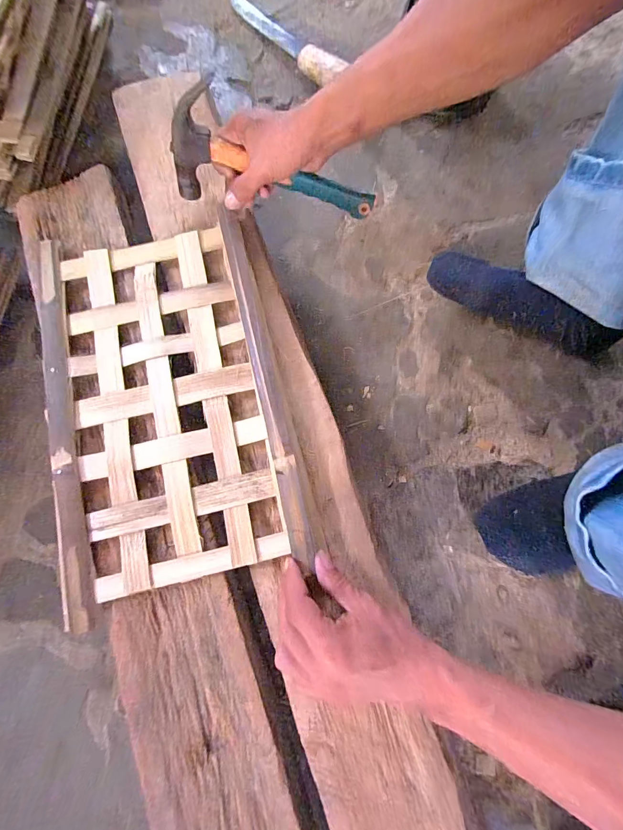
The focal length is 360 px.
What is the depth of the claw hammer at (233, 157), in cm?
37.2
